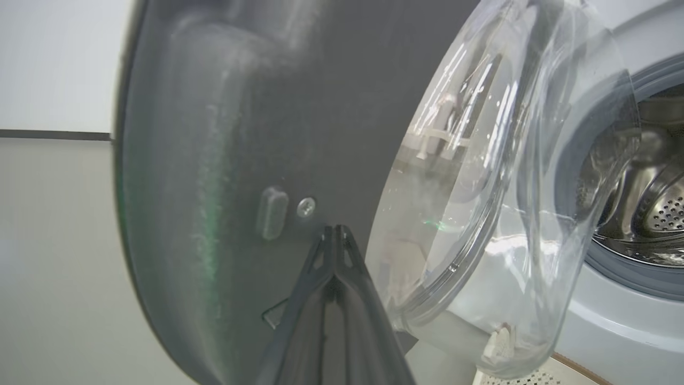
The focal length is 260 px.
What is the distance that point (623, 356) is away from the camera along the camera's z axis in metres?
0.39

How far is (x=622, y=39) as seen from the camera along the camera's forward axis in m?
0.28

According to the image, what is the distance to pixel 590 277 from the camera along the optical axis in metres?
0.40

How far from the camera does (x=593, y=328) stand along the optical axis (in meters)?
0.40

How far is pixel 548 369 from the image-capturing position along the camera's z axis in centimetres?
44.3

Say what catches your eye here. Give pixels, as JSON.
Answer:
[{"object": "washing machine door", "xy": [481, 161]}]

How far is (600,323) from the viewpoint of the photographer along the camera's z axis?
15.72 inches

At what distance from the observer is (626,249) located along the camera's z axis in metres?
0.37
